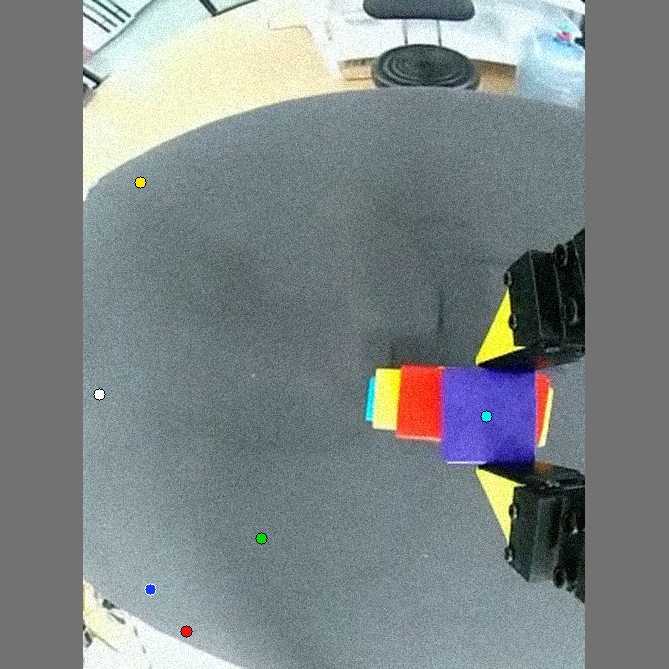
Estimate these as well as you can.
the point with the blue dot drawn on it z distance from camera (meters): 0.291
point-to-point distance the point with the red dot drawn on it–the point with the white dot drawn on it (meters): 0.325
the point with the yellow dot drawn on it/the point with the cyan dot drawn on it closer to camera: point with the cyan dot drawn on it
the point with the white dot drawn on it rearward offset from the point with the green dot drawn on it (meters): 0.077
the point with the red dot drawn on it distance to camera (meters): 0.270
